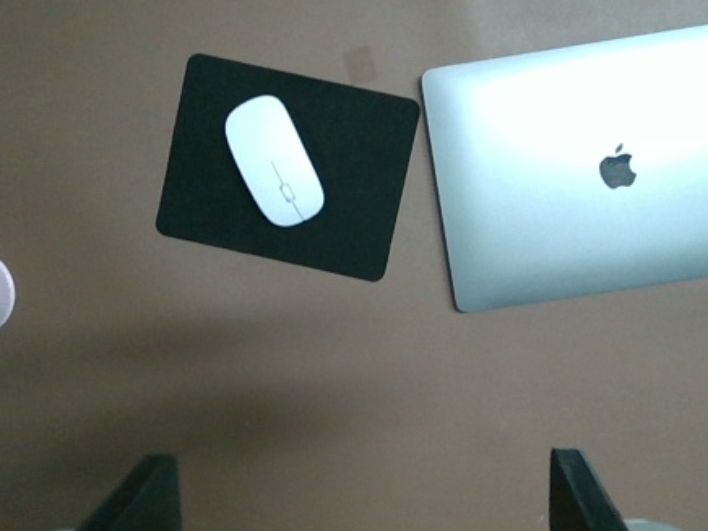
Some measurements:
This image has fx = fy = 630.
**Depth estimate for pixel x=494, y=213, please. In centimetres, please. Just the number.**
52.9

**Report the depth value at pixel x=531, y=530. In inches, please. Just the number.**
22.4

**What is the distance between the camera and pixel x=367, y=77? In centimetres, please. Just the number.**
53.1

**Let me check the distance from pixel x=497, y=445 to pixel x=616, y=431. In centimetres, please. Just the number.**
10.6

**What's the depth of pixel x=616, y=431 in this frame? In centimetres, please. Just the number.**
54.8

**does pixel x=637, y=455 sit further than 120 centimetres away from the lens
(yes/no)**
No.

